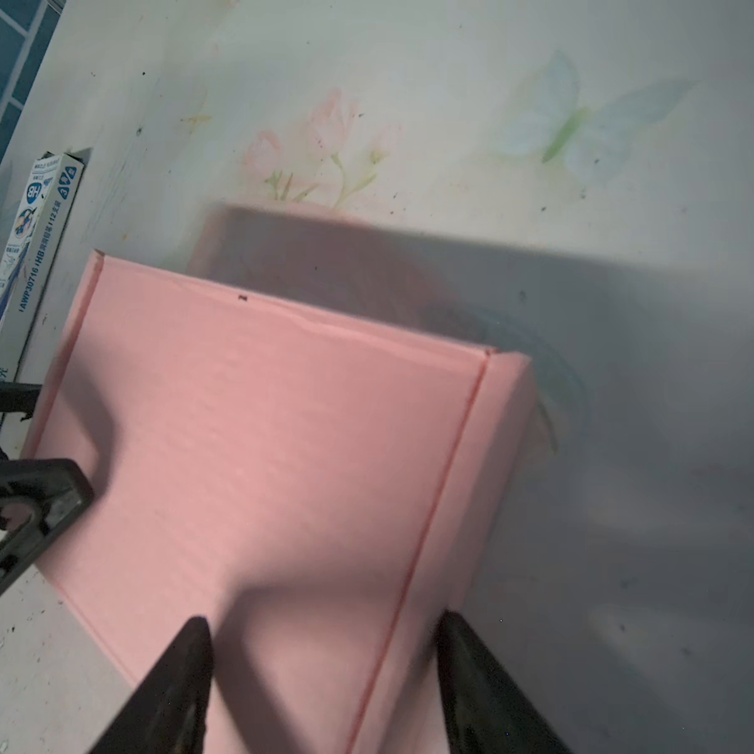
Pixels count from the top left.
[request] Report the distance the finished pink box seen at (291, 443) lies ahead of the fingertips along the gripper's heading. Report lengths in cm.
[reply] 2.3 cm.
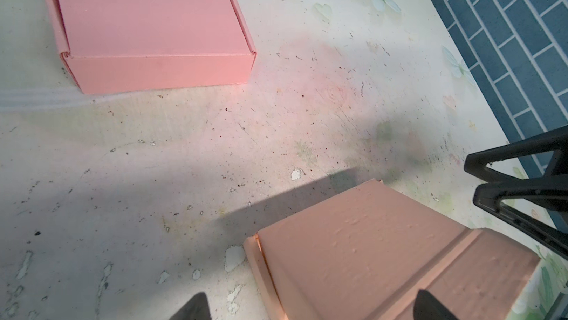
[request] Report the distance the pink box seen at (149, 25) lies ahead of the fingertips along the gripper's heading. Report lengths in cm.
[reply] 17.8 cm.
